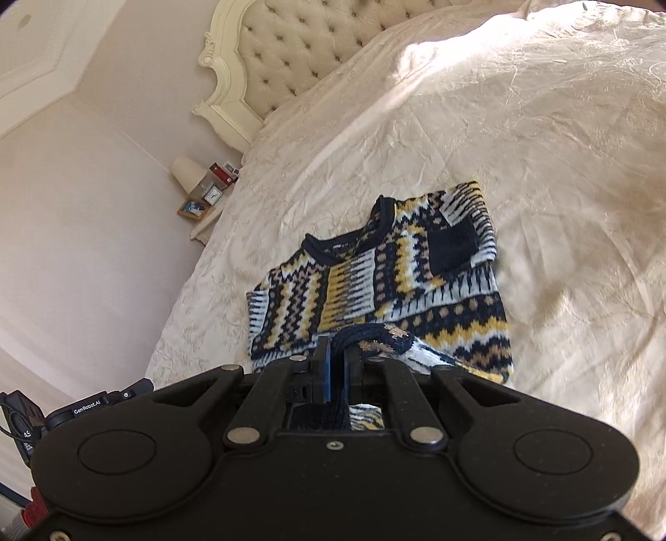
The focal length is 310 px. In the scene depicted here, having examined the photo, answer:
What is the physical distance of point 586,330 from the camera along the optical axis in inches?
7.80

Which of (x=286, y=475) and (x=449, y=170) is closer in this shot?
(x=286, y=475)

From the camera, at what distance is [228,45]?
132.8 cm

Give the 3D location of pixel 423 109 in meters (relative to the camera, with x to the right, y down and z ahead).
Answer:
(0.201, -0.382, 0.630)

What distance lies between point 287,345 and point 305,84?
1.592 meters

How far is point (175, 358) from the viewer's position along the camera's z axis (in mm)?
669

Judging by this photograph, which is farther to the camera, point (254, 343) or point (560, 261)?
point (254, 343)

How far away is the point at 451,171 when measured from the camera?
444 mm

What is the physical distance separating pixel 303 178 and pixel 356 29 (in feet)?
3.735

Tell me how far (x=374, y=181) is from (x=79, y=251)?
1545 millimetres

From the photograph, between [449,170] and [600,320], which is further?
[449,170]

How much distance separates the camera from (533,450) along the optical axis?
0.045 m

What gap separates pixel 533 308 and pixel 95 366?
5.272ft

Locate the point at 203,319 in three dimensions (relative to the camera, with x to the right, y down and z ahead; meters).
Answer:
(-0.332, 0.113, 0.717)

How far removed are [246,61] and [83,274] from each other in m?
1.453

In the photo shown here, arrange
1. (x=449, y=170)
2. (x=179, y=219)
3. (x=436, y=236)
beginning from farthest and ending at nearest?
1. (x=179, y=219)
2. (x=449, y=170)
3. (x=436, y=236)

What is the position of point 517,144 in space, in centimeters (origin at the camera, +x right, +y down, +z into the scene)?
(25.7, -18.4, 36.1)

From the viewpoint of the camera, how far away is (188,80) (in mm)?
1486

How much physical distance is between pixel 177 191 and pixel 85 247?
2.818ft

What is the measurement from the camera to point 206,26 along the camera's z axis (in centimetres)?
123.7

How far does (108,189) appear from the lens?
1.474 metres

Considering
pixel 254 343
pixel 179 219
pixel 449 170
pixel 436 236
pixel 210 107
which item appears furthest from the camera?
pixel 179 219

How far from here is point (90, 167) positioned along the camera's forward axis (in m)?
1.388
